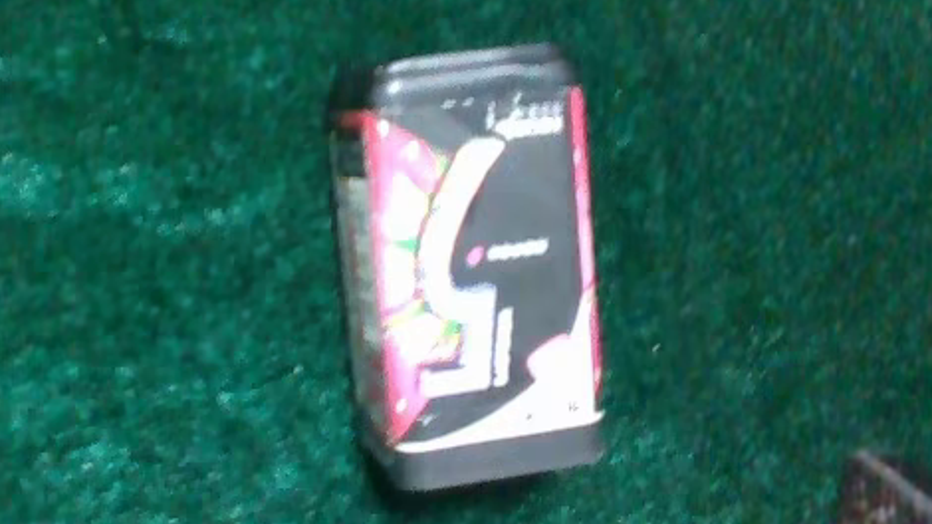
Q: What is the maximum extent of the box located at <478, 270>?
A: around 7.9 cm
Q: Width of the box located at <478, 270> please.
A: around 5.0 cm
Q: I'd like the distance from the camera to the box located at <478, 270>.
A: around 21.6 cm
